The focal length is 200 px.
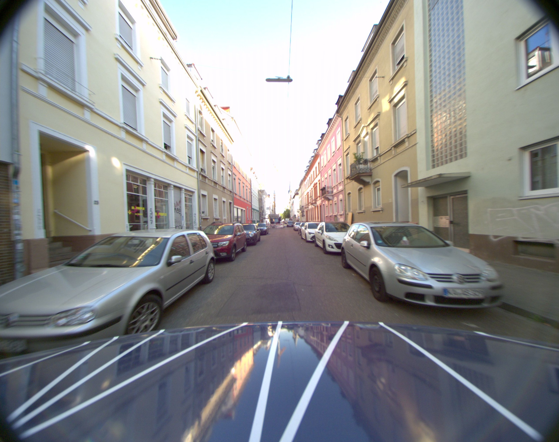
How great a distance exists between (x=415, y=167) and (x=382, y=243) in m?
5.11

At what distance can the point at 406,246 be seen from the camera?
4083 millimetres

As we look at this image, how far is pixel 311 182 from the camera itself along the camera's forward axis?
130 feet

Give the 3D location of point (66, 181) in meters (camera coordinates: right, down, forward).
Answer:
(-6.62, -1.29, 6.08)

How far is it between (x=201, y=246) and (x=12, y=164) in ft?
13.7

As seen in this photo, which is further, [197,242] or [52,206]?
[52,206]

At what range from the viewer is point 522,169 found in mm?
4853

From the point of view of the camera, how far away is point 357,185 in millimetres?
15409

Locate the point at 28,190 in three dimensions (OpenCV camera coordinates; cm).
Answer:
(-595, -78, 463)

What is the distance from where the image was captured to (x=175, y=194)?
11.3 meters

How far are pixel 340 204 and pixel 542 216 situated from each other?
16080 millimetres

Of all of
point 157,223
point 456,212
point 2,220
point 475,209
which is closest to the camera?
point 2,220

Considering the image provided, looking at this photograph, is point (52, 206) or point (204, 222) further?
point (204, 222)

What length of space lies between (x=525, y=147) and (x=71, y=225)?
41.5 ft

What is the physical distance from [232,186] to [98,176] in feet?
56.6

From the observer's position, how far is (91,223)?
6124 millimetres

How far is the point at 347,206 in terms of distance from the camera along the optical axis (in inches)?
714

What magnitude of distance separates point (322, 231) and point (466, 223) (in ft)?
16.9

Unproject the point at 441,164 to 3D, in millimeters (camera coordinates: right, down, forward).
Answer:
(6136, -2242, 7468)

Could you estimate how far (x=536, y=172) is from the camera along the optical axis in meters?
4.85

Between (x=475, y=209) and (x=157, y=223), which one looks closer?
(x=475, y=209)

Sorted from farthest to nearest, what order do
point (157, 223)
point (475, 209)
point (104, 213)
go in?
point (157, 223)
point (104, 213)
point (475, 209)

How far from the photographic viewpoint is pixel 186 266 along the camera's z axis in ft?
13.0
